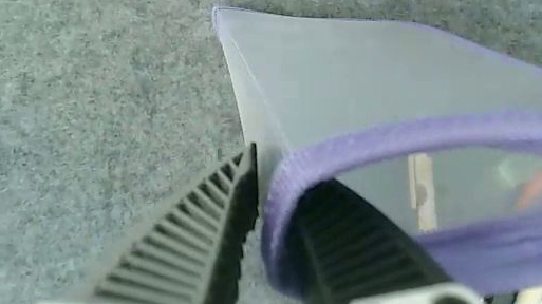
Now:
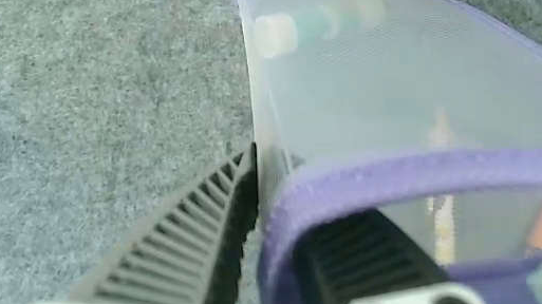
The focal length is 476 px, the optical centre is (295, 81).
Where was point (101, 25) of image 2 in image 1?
[97, 43]
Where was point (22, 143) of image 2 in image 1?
[23, 155]
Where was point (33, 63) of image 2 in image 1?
[32, 80]
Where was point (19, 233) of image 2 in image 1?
[20, 242]
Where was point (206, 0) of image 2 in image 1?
[195, 16]
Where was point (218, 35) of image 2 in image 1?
[207, 48]
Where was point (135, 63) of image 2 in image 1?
[129, 77]
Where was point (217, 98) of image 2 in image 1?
[207, 107]
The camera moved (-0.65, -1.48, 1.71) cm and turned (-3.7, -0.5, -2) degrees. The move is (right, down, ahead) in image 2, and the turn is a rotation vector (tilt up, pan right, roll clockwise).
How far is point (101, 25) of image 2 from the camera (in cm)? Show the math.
Same point in image 1: (97, 43)
Lens distortion: small
Without the rotation = (97, 43) rotated by (3.7, 0.5, 2) degrees = (102, 5)
Parallax in y = 5 - 25 = -20 px
Pixels from centre = 5 - 81 = -76 px
Depth = (focal length * move down - pixels from centre * move ahead) / parallax = (476 * (-1.48) - (-76) * 1.71) / (-20) = (-704.48 - (-129.96)) / (-20) = -574.52 / (-20) = 28.7 cm
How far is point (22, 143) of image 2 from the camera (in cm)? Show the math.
Same point in image 1: (23, 155)
Lens distortion: small
Without the rotation = (23, 155) rotated by (3.7, 0.5, 2) degrees = (29, 114)
Parallax in y = 114 - 143 = -29 px
Pixels from centre = 114 - 81 = 33 px
Depth = (focal length * move down - pixels from centre * move ahead) / parallax = (476 * (-1.48) - 33 * 1.71) / (-29) = (-704.48 - 56.43) / (-29) = -760.91 / (-29) = 26.2 cm
